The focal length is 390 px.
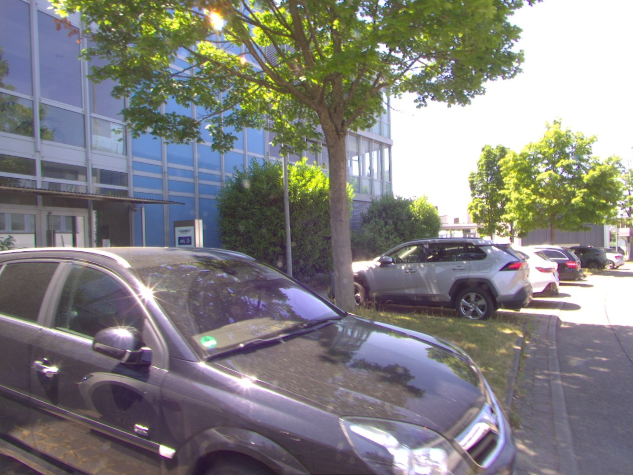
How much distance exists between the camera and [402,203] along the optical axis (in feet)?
62.5

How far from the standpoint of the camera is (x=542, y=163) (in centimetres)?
2176

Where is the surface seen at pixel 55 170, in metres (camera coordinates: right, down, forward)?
(-7.34, -1.83, 11.32)

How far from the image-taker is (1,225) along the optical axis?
13.0 metres

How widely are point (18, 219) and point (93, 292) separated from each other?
13.8 metres

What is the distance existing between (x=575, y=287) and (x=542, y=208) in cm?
998

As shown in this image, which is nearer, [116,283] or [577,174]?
[116,283]

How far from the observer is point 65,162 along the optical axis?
33.9ft

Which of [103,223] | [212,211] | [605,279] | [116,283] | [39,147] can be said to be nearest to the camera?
[116,283]

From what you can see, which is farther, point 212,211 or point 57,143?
point 212,211

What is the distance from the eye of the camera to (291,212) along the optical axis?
11651mm

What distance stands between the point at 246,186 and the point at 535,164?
1773 cm

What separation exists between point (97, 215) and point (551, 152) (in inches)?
895

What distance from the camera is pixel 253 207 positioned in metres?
11.7

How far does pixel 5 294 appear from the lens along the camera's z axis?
105 inches

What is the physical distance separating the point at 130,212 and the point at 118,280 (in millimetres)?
10700

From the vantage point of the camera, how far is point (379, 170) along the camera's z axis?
25813 mm

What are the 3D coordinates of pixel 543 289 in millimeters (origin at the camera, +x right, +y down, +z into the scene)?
(5480, 1215, 9122)

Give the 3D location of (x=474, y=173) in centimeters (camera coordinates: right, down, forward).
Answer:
(1154, -453, 2802)

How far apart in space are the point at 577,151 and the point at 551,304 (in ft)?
48.3

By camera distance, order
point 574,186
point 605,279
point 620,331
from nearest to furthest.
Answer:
point 620,331
point 605,279
point 574,186

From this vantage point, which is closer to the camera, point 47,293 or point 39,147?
point 47,293

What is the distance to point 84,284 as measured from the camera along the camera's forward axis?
8.38ft
